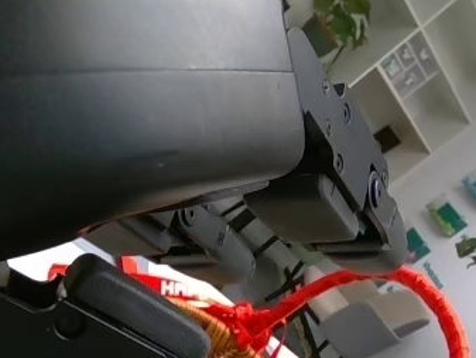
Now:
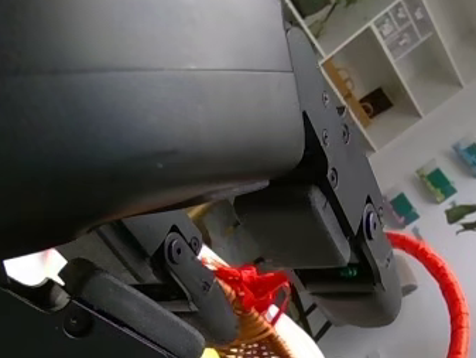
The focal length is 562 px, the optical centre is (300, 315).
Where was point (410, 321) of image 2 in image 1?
[424, 356]
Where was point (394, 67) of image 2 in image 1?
[401, 105]
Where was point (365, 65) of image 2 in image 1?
[372, 104]
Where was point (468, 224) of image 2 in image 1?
out of view
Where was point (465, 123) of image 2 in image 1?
[473, 158]
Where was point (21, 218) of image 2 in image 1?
on the gripper
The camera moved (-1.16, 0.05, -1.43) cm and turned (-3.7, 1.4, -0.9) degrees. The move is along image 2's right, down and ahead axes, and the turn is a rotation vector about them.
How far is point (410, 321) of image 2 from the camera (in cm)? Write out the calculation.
Same point in image 1: (424, 356)
Lens distortion: small
Without the rotation = (424, 356) rotated by (3.7, -1.4, 0.9) degrees = (409, 321)
Shift in x = 409 − 410 = -1 px, too small to triangulate
Estimated depth ≈ 334.0 cm
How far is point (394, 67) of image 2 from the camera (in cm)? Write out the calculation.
Same point in image 1: (401, 105)
Lens distortion: small
Without the rotation = (401, 105) rotated by (3.7, -1.4, 0.9) degrees = (393, 65)
Shift in y = 65 − 67 = -2 px, too small to triangulate
Estimated depth ≈ 397.8 cm
